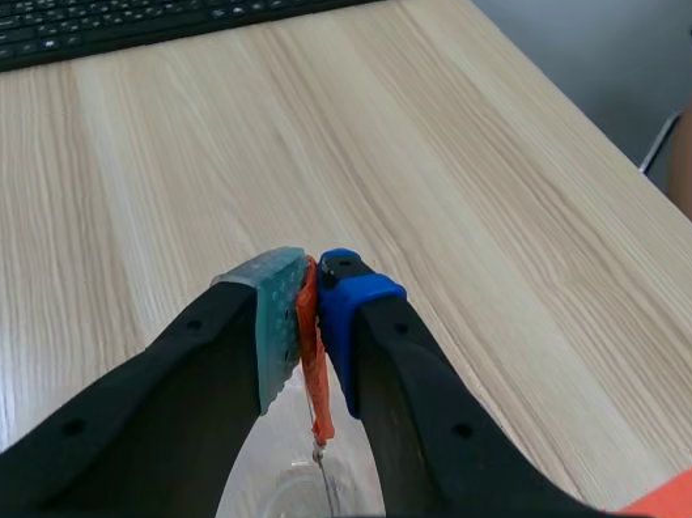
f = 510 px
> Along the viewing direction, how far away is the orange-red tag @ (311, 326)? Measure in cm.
12.4
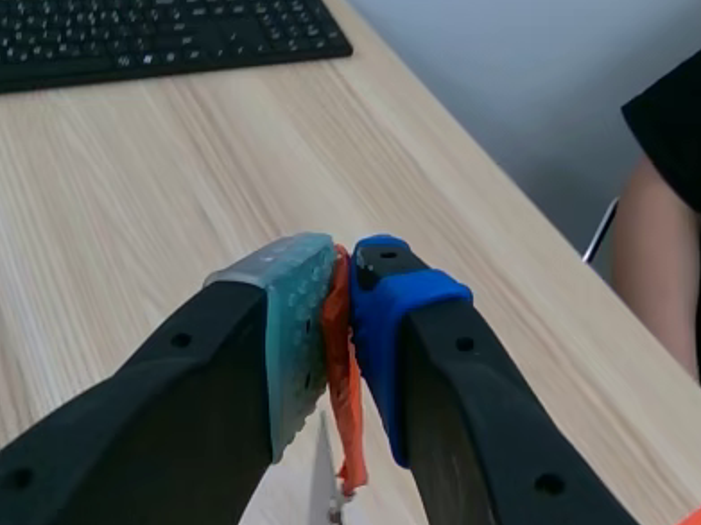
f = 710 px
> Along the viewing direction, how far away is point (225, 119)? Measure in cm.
58.8
